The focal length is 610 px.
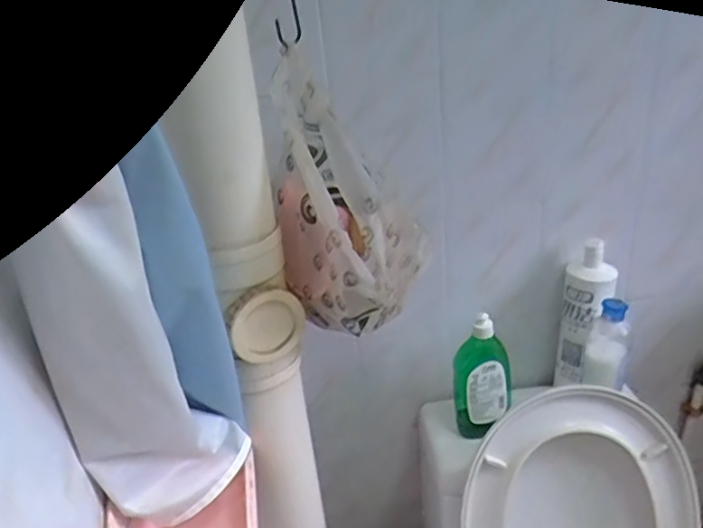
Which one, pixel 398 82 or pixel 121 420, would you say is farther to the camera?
pixel 398 82

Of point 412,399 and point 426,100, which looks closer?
point 426,100

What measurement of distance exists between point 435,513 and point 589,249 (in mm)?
490

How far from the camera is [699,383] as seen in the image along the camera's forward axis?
1.094 m

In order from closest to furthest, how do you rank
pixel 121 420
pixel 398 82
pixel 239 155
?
pixel 121 420, pixel 239 155, pixel 398 82

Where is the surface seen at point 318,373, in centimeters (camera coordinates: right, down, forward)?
(-6.3, 20.9, 116.2)

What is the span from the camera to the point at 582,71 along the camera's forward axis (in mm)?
739

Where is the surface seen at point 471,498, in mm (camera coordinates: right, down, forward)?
(174, 340, 886)

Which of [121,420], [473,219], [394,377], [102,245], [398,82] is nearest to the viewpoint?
[102,245]

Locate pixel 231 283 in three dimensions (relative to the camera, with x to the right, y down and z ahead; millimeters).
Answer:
(-135, 22, 690)

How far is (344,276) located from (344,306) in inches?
1.91

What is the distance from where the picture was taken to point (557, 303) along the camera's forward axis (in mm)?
979

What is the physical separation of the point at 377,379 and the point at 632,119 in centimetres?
61.8

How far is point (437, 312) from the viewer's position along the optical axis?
107.1 centimetres

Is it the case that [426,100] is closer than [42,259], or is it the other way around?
[42,259]

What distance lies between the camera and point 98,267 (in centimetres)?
45.0

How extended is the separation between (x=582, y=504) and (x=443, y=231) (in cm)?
44.9

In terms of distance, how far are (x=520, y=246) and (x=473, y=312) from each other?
6.59 inches

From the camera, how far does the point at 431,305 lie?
106.3cm

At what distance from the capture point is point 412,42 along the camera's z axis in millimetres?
773

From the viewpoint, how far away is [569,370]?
3.317 ft

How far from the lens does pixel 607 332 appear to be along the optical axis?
2.932ft

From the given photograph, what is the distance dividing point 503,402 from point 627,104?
18.31 inches
